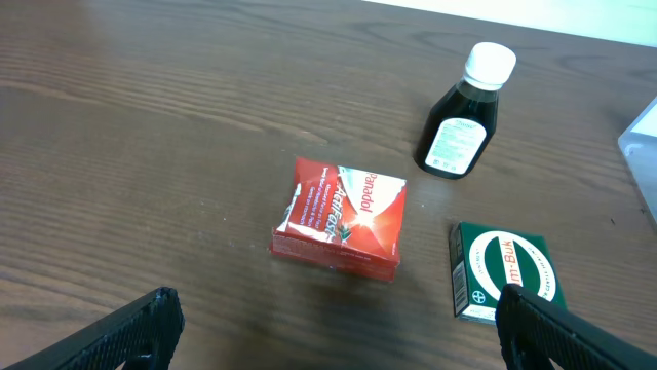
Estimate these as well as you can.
After the wrist spins the camera 360 degrees about its viewing axis, where does the barcode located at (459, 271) appear, left or right?
1. left
2. right
2.

Seen from the wrist camera, should the robot steer its gripper left or right to retreat from the barcode?
1. left
2. right
1.

